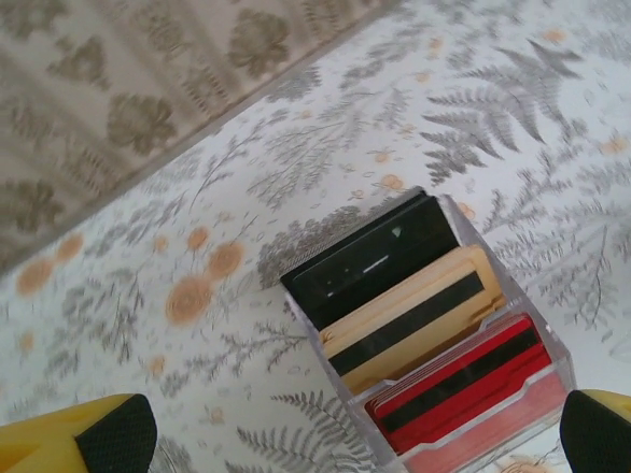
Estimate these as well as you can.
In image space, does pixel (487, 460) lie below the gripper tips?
yes
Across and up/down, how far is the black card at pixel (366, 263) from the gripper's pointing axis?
right by 0.007m, down by 0.025m
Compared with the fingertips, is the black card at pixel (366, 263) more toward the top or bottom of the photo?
top
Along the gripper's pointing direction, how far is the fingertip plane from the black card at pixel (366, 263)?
about 0.125m
